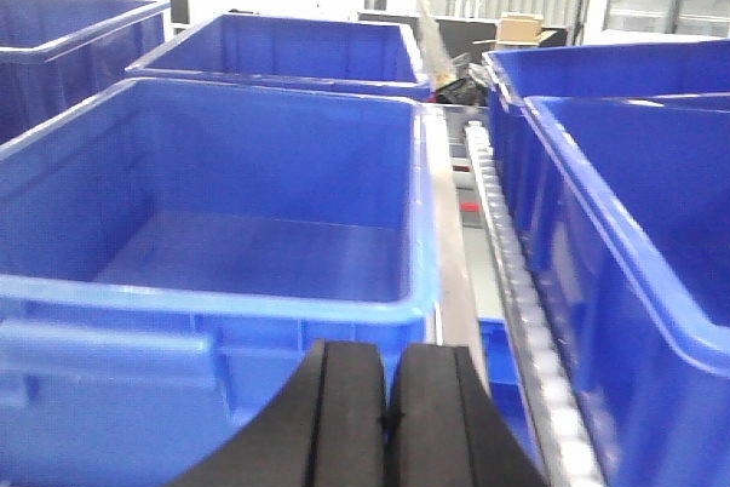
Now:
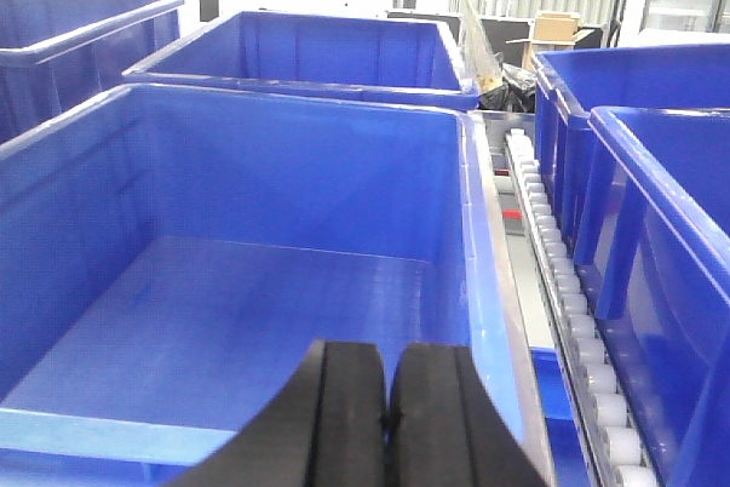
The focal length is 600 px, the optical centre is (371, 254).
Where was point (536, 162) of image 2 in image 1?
[490, 150]
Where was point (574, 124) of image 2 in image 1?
[512, 111]
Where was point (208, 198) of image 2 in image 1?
[202, 176]
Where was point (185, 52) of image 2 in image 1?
[176, 51]
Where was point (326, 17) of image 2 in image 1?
[300, 20]
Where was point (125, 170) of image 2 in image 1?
[132, 151]
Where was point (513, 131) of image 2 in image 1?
[471, 123]
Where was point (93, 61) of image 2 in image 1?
[91, 60]
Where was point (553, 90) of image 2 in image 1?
[498, 83]
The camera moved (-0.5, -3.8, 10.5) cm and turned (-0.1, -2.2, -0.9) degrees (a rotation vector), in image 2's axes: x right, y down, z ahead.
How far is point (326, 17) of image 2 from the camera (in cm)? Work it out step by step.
In image 1: (300, 20)
Lens distortion: small
Corrected for the turn = (300, 20) rotated by (0.1, 2.2, 0.9) degrees = (327, 19)
Shift in y = 19 − 17 = 2 px, too small to triangulate
Depth ≈ 101.2 cm
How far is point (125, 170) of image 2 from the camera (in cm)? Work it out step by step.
In image 1: (132, 151)
Lens distortion: small
Corrected for the turn = (132, 151) rotated by (0.1, 2.2, 0.9) degrees = (160, 148)
Shift in x = 160 − 125 = 35 px
Pixels from centre = 160 − 371 = -211 px
Depth = (focal length × move right − pixels from centre × move ahead) / shift = (600 × (-0.5) − (-211) × 10.5) / 35 = (-300 − (-2215.5)) / 35 = 1915.5 / 35 = 54.7 cm
